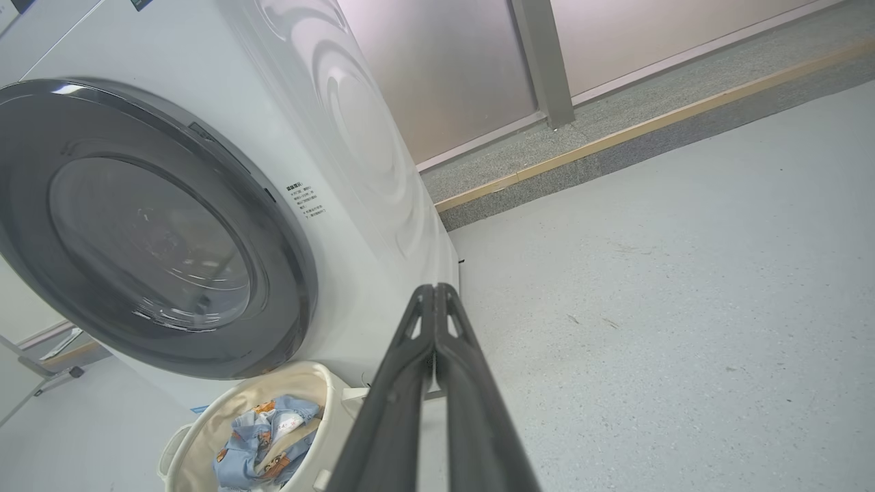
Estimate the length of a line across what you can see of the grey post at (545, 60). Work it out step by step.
Real span ≈ 10.5 cm
Opposite edges: (529, 65), (561, 56)
Span in the image = sqrt((561 - 529)^2 + (65 - 56)^2) = 33 px
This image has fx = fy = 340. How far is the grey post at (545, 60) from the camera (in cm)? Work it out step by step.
Distance = focal length * real span / span in the image = 340 * 10.5 / 33 = 108.2 cm
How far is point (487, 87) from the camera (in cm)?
123.8
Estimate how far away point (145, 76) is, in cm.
35.3
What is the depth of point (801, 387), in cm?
42.2
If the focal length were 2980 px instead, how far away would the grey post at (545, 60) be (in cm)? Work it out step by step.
Distance = focal length * real span / span in the image = 2980 * 10.5 / 33 = 948.2 cm
